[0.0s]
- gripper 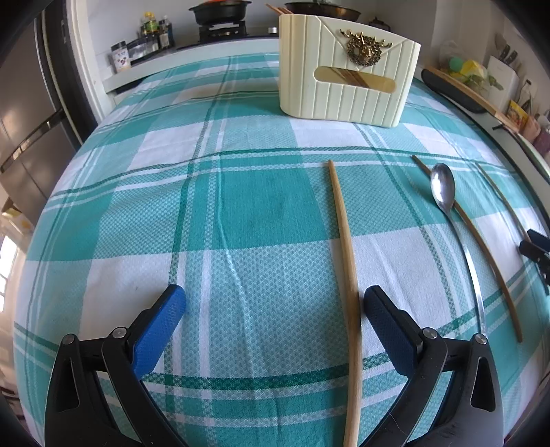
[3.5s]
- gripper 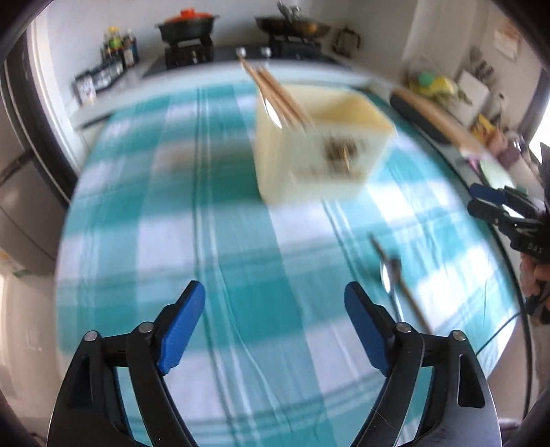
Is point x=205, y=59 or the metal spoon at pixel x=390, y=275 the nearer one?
the metal spoon at pixel x=390, y=275
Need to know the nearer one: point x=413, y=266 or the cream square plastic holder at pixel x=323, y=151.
The cream square plastic holder at pixel x=323, y=151.
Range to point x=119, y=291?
201 millimeters, roughly.
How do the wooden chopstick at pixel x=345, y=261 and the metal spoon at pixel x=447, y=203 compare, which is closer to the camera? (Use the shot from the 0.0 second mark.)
Pretty sure it's the wooden chopstick.
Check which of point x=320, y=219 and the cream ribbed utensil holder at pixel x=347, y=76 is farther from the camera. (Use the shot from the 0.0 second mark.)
The more distant is the cream ribbed utensil holder at pixel x=347, y=76.
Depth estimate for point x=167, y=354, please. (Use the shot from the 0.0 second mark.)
That's 91 millimeters.
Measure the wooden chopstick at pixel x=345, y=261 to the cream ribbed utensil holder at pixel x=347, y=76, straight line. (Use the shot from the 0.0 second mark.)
Approximately 194 millimeters.
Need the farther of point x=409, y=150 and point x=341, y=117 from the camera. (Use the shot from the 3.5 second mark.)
Point x=409, y=150 is the more distant one.
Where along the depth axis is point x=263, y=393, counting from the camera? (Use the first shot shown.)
It's roughly 82 millimeters from the lens.
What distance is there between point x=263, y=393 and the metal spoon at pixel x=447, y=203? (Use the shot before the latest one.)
I get 204 millimeters.
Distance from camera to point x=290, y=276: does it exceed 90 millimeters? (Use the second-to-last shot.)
yes
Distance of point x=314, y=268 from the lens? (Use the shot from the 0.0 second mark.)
Roughly 122 millimeters from the viewpoint.
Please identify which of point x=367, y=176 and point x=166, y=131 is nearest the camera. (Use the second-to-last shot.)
Point x=367, y=176 is closer.
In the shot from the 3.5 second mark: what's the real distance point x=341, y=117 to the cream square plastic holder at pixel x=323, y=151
Just about 129 millimeters.
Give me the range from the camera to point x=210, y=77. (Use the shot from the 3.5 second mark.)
About 476 millimeters.
